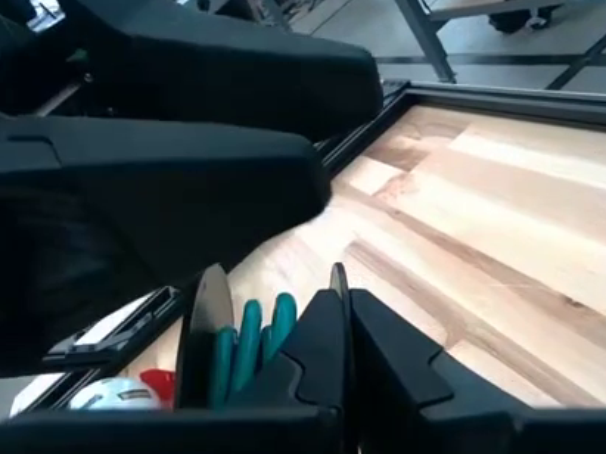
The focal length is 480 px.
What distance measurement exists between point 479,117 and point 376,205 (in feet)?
0.48

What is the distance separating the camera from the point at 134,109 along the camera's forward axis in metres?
0.11

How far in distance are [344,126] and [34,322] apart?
7.4 cm

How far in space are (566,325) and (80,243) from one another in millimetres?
289

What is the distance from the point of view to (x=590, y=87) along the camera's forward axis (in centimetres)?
164.6

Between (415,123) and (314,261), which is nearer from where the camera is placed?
(314,261)

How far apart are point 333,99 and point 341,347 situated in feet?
0.14

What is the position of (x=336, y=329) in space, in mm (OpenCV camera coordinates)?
(6, 18, 81)

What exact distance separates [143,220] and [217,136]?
1.8 cm

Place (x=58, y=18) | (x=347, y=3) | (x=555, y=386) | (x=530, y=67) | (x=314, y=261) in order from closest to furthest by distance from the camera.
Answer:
1. (x=58, y=18)
2. (x=555, y=386)
3. (x=314, y=261)
4. (x=530, y=67)
5. (x=347, y=3)

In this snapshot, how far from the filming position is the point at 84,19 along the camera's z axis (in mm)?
100

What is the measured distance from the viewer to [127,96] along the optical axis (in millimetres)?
108

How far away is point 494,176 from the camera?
427 mm

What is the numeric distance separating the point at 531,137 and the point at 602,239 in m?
0.15

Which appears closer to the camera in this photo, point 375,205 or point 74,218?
point 74,218

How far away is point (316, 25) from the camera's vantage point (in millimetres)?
4583

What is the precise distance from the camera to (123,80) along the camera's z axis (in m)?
0.10

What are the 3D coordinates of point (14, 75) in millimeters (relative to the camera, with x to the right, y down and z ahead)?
(-70, -36, 112)

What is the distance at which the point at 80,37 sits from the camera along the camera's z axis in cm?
10.4

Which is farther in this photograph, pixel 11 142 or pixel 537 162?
pixel 537 162

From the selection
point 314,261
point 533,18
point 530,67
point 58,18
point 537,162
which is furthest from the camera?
point 533,18

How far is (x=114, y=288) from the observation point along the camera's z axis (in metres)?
0.09

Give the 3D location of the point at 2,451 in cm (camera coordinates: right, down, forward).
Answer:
(-2.1, 1.6, 3.3)
